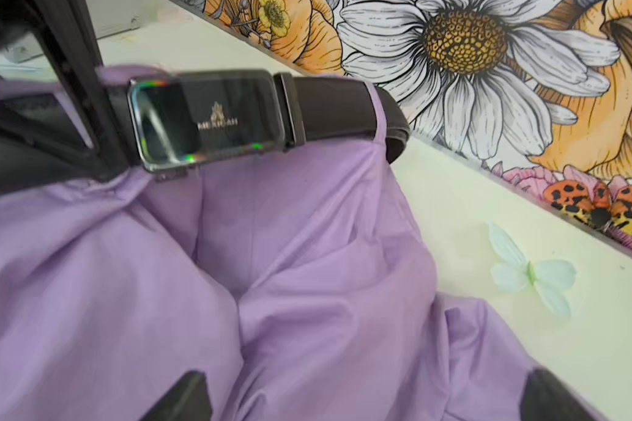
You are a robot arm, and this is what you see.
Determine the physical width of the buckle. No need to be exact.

39 millimetres.

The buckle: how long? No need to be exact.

73 millimetres.

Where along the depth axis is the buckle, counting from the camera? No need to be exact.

189 millimetres.

